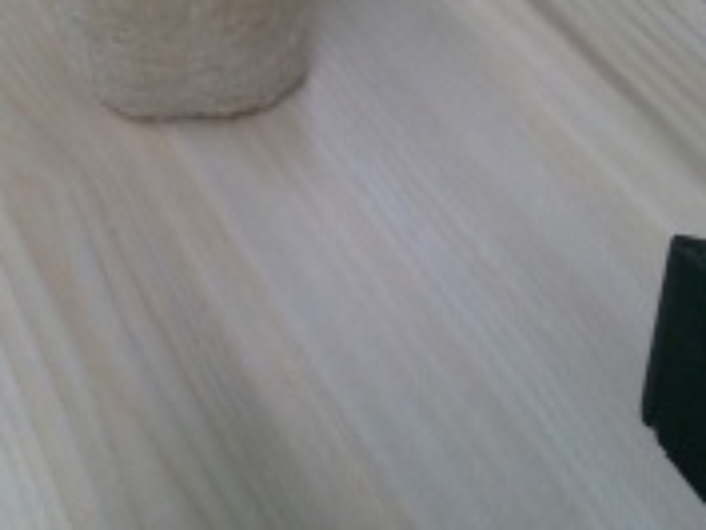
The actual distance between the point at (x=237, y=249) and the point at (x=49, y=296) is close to 4.1 centimeters.
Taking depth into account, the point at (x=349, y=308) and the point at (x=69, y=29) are 8.8 centimeters apart.
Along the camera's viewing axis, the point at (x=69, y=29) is 18.6 centimeters out.
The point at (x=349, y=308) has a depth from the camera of 18.3 centimeters.
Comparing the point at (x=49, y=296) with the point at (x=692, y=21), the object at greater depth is the point at (x=692, y=21).
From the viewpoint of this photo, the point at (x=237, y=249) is 18.7 centimeters away.
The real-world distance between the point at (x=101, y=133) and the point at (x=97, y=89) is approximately 1.0 centimeters.
